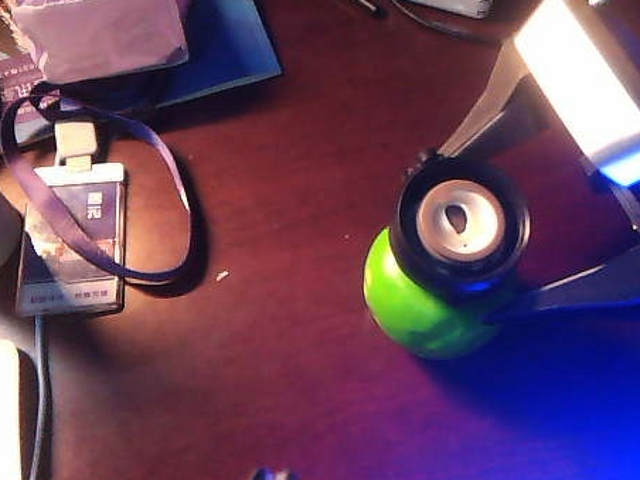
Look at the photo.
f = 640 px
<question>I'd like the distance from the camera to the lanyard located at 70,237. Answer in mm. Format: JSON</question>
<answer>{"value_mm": 408}</answer>
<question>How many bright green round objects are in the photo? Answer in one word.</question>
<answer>One</answer>
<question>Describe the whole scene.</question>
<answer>A dark reddish-brown tabletop is seen from above, with a badge holder and its strap on the left and a pinkish-purple packet on top of a blue item at the upper left. On the right, a round green object sits beneath a black ring-shaped part, near a bright white light. Blue light falls across the lower right corner.</answer>
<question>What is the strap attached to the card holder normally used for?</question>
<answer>It is used to hang the card around a person's neck.</answer>
